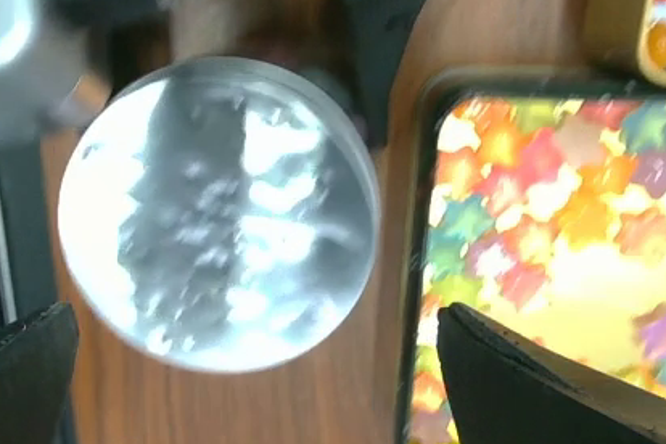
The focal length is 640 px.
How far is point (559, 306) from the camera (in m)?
0.257
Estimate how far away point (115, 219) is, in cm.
16.9
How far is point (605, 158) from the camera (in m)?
0.231
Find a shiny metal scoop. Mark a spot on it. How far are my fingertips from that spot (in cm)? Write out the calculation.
Where the fingertips would meet: at (253, 316), depth ~ 14.9 cm
Shiny metal scoop: at (219, 190), depth ~ 16.3 cm
Ahead = object depth - fingertip depth = 16.3 - 14.9 = 1.4 cm
Right of the fingertips ~ -0.9 cm
Down from the fingertips ~ -3.1 cm
Distance = sqrt(ahead**2 + right**2 + down**2) = sqrt(1.4**2 + (-0.9)**2 + (-3.1)**2) = 3.5 cm
